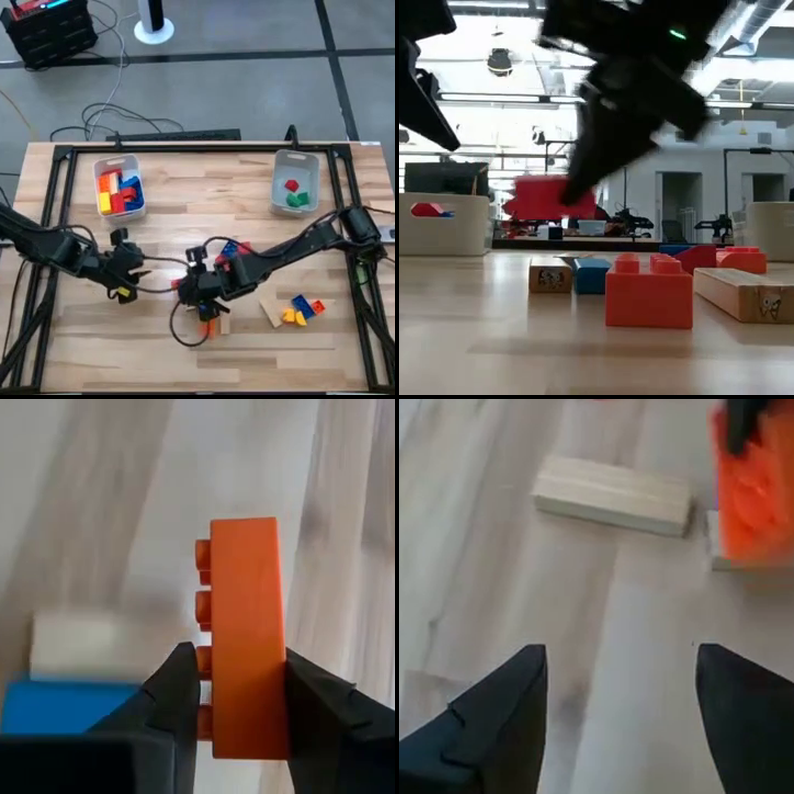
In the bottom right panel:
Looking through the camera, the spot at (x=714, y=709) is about 98 mm away.
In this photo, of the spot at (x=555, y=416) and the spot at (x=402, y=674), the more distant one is the spot at (x=555, y=416).
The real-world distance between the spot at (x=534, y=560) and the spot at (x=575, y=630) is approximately 42 mm.
